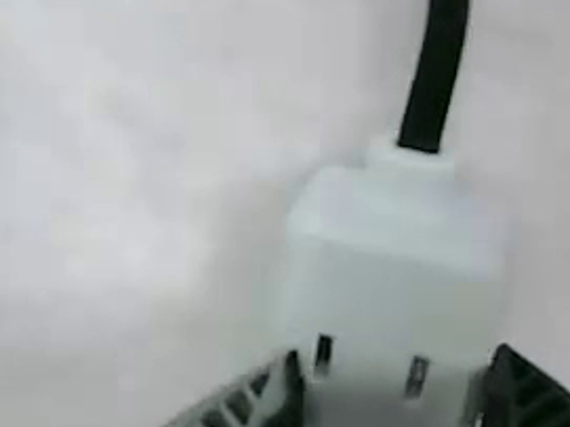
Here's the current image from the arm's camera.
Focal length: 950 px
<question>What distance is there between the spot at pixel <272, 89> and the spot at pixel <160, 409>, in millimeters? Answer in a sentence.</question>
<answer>Taking depth into account, the spot at pixel <272, 89> and the spot at pixel <160, 409> are 52 mm apart.</answer>
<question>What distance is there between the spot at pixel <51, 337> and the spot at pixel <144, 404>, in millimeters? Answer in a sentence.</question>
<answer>Taking depth into account, the spot at pixel <51, 337> and the spot at pixel <144, 404> are 17 mm apart.</answer>
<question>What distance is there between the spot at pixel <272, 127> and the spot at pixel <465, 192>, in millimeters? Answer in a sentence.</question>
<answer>Taking depth into account, the spot at pixel <272, 127> and the spot at pixel <465, 192> are 25 mm apart.</answer>
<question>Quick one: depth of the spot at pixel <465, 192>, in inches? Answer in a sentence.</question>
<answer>Seen from the camera, the spot at pixel <465, 192> lies at a depth of 4.4 in.</answer>
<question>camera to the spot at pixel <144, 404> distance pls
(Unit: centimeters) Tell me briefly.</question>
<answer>The spot at pixel <144, 404> sits 13.2 cm from the camera.</answer>
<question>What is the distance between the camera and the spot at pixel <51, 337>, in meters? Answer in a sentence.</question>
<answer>The spot at pixel <51, 337> is at a depth of 0.124 m.</answer>
